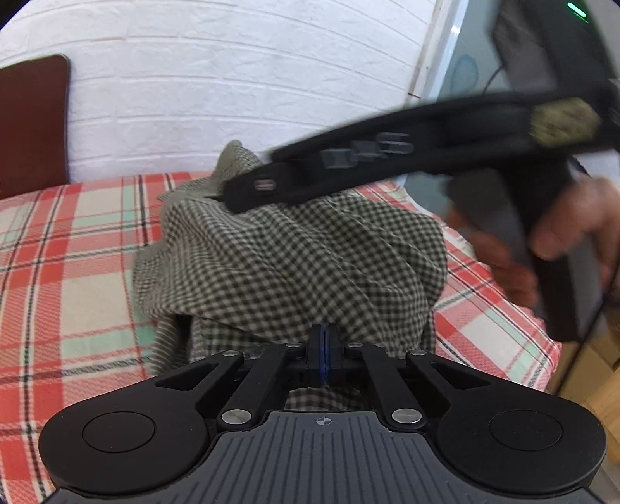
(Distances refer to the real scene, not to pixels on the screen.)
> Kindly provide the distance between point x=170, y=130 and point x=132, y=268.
about 31.2 centimeters
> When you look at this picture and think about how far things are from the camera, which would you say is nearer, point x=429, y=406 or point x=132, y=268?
point x=429, y=406
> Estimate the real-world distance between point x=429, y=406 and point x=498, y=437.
about 2.6 centimeters
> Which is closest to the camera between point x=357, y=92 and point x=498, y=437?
point x=498, y=437
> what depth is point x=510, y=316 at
about 36.2 centimeters
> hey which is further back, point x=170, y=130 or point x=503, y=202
point x=170, y=130
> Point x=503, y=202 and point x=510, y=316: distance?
about 34.1 centimeters
